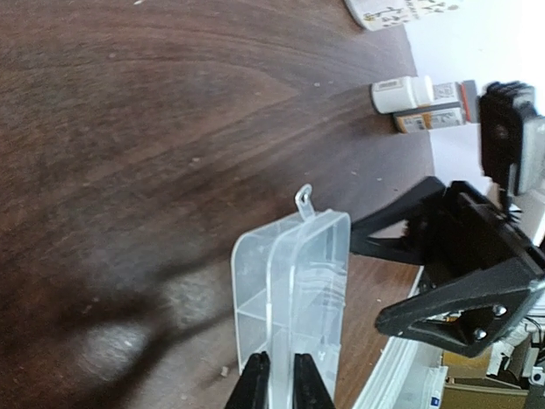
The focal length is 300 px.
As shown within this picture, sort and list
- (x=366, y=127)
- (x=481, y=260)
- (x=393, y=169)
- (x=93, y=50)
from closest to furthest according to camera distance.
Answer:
(x=93, y=50), (x=481, y=260), (x=366, y=127), (x=393, y=169)

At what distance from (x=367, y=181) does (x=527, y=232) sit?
0.139 meters

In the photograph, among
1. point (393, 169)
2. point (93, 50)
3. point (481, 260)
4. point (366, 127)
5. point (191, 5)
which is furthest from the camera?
point (393, 169)

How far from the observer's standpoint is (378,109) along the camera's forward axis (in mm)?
280

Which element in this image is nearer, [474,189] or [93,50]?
[93,50]

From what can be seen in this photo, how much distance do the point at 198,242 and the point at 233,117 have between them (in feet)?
0.192

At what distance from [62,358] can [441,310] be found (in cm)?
14.6

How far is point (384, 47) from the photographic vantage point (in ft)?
1.114

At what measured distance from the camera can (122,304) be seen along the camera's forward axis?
87 millimetres

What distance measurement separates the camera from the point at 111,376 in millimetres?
79

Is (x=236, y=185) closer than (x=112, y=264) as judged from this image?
No

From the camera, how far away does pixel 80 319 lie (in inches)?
2.94

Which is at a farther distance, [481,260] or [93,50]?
[481,260]

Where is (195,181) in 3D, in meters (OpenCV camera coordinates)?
(-0.030, -0.009, 0.114)

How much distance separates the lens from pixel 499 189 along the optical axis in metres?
0.128

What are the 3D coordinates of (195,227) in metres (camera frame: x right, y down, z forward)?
(-0.030, 0.009, 0.113)

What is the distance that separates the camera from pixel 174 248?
0.105m

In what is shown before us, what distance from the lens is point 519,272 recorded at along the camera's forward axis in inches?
4.09

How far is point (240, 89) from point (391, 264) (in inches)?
9.74

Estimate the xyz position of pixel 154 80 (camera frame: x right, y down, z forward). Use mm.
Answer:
(-45, -47, 100)

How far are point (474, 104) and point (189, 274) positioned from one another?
0.321 m

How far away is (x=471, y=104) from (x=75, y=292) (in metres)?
0.359

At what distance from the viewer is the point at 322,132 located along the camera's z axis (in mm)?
192
